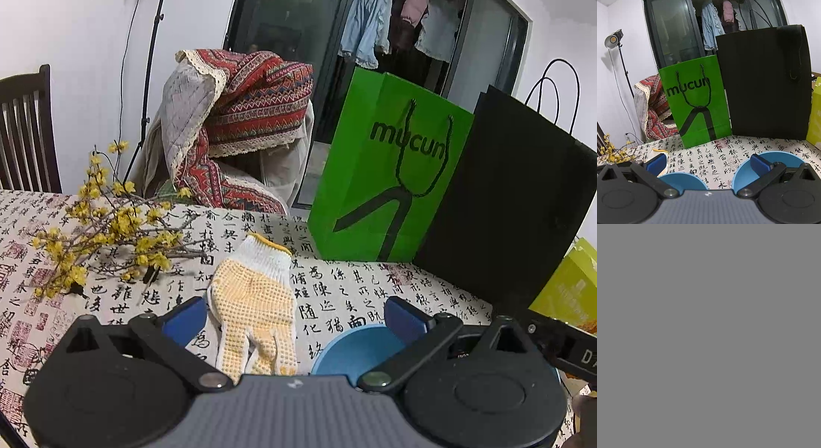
In this picture, how far from the camera is pixel (617, 168), in cm? 6.5
In this picture, how far from the camera is pixel (744, 25), in cm? 227.1
In this picture, how far from the camera is the larger blue bowl near (774, 158), in cm? 23.0
In this picture, how far from the camera is the green paper bag near (696, 103), in cm? 39.0
